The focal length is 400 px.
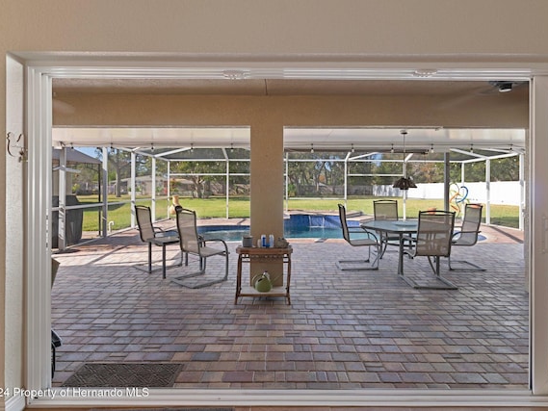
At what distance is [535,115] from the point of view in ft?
7.27

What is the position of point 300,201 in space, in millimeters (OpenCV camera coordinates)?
(858, -122, 12492)

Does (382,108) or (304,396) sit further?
(382,108)

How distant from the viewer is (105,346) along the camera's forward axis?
123 inches

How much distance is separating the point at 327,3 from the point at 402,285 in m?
3.88

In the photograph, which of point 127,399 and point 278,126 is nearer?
point 127,399

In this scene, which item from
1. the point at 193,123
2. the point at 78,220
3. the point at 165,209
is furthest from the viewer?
the point at 165,209

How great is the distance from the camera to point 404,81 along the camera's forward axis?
371cm

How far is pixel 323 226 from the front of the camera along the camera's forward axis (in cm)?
1317

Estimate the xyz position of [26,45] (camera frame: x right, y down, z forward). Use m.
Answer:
(-1.26, -0.81, 2.04)

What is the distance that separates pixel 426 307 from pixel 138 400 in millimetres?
2976

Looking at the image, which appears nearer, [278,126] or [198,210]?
[278,126]

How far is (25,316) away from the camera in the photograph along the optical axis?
2179mm

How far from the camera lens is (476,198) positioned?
12553 millimetres

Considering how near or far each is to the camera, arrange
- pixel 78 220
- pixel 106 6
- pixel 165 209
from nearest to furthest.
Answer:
1. pixel 106 6
2. pixel 78 220
3. pixel 165 209

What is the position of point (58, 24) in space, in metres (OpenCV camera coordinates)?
(-1.10, -0.93, 2.05)

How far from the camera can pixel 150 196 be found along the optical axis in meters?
11.7

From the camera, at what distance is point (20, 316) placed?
7.08ft

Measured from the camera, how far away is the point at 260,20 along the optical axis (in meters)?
2.05

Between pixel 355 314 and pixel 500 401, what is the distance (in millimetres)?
1728

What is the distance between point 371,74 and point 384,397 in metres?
1.85

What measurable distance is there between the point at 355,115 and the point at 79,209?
22.0 ft

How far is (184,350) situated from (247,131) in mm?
4757
